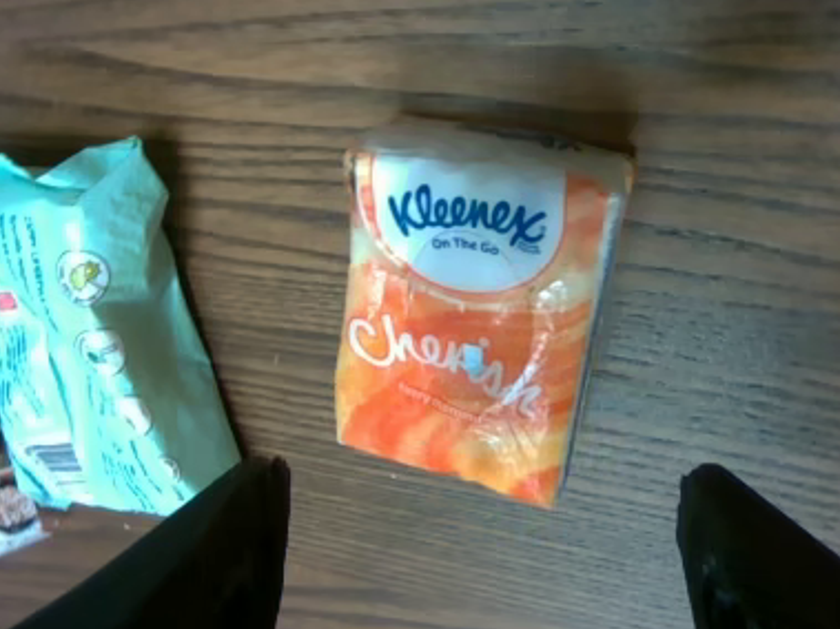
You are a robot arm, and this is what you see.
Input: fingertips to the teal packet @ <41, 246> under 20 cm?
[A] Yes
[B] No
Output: A
